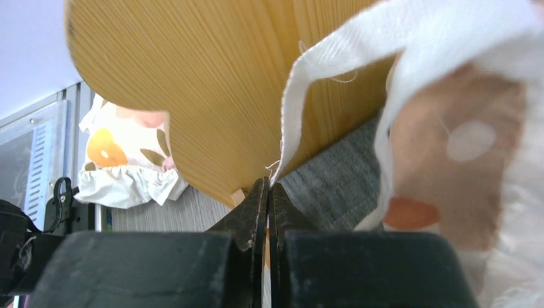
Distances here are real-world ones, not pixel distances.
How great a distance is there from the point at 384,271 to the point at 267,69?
11.5 centimetres

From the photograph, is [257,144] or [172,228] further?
[172,228]

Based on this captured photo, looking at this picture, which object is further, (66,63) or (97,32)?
(66,63)

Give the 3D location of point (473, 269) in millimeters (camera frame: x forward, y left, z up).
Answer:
(136, -99, -57)

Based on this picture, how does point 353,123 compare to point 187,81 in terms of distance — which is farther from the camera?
point 353,123

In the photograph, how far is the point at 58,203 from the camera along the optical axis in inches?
13.88

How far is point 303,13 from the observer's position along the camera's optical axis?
0.118 m

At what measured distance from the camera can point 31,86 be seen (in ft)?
1.530

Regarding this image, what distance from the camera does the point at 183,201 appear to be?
333 mm

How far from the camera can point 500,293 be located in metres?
0.129

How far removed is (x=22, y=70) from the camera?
440 mm

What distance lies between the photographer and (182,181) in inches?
12.66

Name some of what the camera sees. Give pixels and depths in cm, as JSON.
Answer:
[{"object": "scalloped headboard", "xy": [212, 83], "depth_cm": 12.2}]

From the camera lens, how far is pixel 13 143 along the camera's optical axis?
1.515ft

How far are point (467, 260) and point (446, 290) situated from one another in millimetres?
139

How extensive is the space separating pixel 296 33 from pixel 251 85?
31mm

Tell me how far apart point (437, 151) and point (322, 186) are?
8.8cm

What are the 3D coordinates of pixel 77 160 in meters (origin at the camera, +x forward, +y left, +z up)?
(0.405, 0.289, -0.007)
